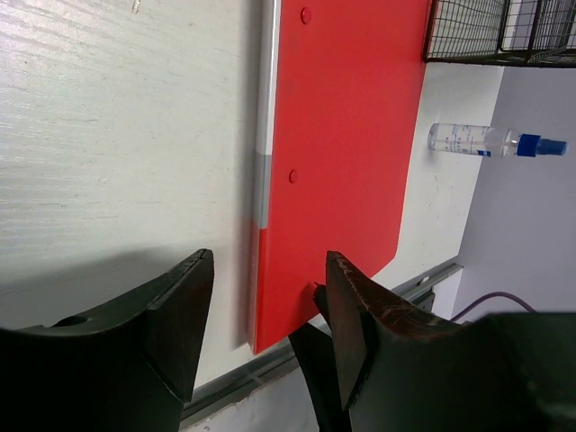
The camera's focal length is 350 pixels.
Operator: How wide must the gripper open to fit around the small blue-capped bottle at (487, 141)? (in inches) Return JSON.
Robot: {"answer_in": 1}
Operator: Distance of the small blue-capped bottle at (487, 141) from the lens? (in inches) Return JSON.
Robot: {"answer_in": 15}
